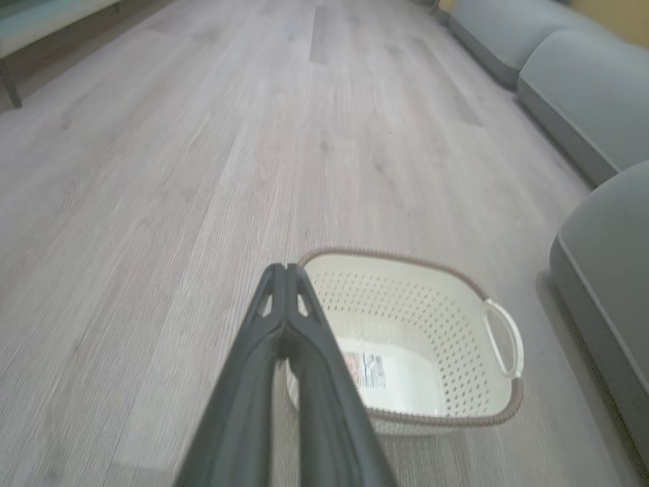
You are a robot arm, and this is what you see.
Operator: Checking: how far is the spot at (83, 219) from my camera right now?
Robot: 633 millimetres.
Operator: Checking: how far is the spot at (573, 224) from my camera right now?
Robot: 707 millimetres.
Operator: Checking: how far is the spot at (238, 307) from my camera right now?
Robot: 586 millimetres.
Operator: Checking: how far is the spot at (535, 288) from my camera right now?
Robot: 796 millimetres.
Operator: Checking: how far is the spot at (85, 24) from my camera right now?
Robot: 1282 millimetres.
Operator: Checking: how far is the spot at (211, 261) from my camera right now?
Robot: 639 millimetres.
